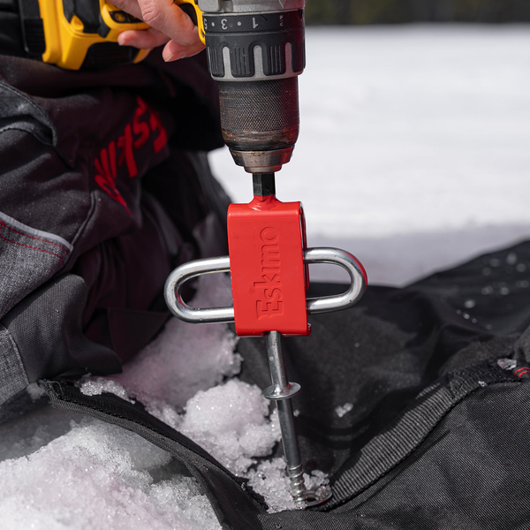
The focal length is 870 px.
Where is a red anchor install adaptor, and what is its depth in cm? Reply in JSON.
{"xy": [268, 266], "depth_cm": 47.4}
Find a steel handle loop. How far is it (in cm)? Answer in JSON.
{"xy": [224, 267], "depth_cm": 47.7}
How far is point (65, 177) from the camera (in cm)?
53.7
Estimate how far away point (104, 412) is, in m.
0.490
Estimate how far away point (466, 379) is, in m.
0.525
